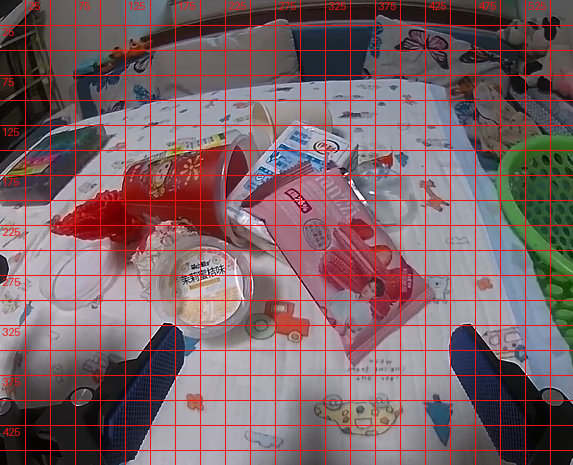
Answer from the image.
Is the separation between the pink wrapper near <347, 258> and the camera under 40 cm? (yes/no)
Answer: yes
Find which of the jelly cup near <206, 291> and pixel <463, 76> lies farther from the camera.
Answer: pixel <463, 76>
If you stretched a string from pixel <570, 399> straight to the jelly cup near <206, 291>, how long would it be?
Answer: 25.8 cm
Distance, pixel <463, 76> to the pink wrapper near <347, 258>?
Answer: 117.6 cm
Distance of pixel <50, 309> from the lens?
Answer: 25.7 cm
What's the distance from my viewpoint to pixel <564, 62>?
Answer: 76.0 cm
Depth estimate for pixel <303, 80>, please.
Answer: 126.1 cm
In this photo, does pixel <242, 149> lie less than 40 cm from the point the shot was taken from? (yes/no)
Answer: yes
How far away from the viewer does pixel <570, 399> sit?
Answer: 12.9 cm
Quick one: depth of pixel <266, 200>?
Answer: 20.9 cm
